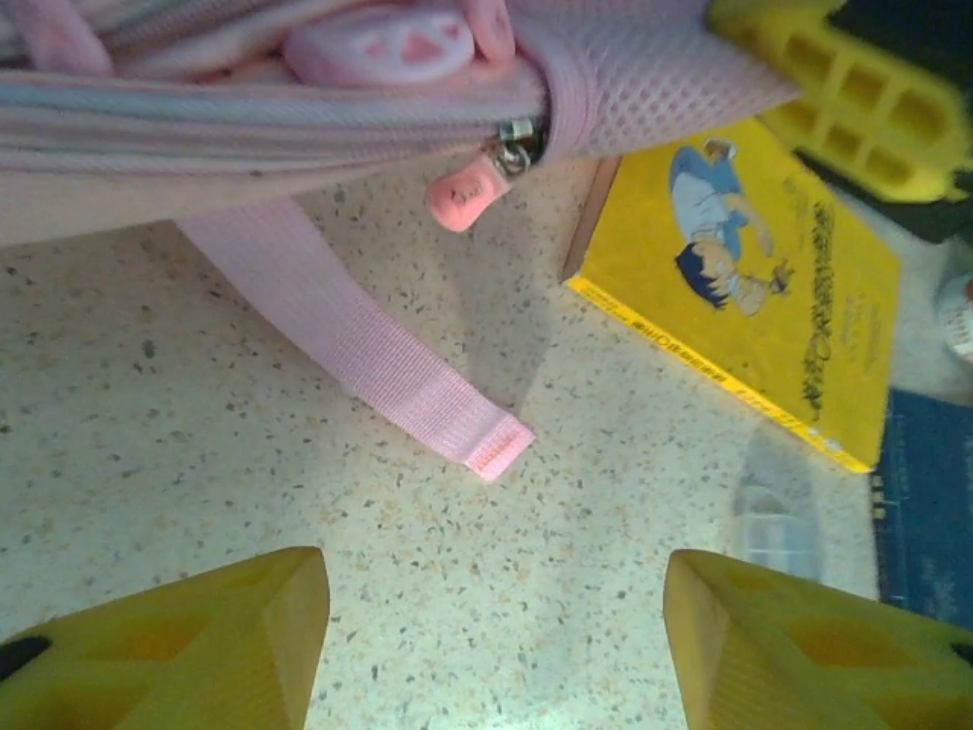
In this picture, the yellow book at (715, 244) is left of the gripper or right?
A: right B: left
A
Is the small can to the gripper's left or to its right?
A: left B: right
B
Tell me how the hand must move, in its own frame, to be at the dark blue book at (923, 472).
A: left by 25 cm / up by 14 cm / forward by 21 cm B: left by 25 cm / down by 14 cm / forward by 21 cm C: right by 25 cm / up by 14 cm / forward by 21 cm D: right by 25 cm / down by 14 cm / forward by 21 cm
D
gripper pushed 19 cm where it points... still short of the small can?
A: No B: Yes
B
